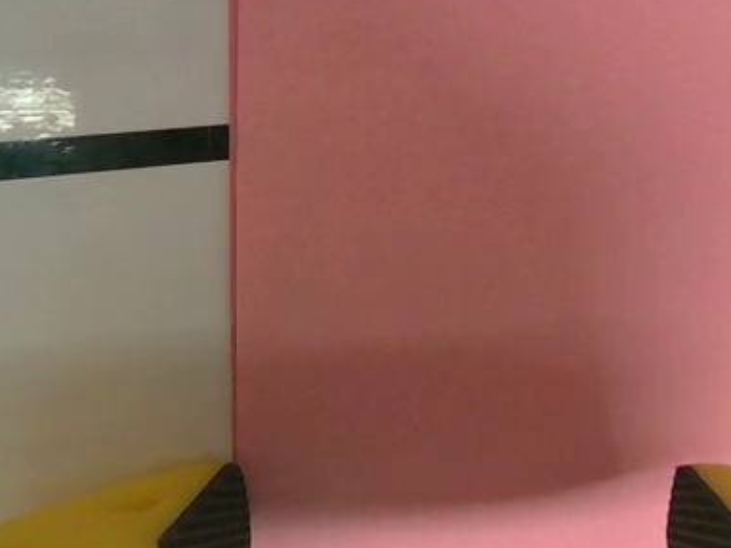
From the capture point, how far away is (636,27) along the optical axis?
92mm

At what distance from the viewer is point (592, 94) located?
0.093m

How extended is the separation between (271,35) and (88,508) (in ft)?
0.175

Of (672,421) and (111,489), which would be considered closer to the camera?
(111,489)

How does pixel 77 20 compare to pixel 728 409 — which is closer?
pixel 77 20

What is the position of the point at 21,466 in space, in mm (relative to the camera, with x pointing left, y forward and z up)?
(39, 92, -22)

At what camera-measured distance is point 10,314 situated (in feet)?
0.285

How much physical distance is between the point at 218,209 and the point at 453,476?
4.8 cm

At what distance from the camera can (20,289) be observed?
8.6cm

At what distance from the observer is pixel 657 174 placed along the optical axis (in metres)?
0.098

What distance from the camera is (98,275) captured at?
0.088 meters

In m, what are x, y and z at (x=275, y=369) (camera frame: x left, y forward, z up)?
(0.011, 0.095, -0.012)

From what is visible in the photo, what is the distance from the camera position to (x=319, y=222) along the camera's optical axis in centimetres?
9.1

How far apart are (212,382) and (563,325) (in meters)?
0.046

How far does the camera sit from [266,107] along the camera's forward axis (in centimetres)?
8.6

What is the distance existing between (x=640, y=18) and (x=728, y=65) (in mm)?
15

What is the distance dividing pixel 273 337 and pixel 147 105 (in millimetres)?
30

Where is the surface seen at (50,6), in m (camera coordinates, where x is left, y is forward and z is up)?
(0.032, 0.079, 0.027)

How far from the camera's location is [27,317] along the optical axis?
87 mm
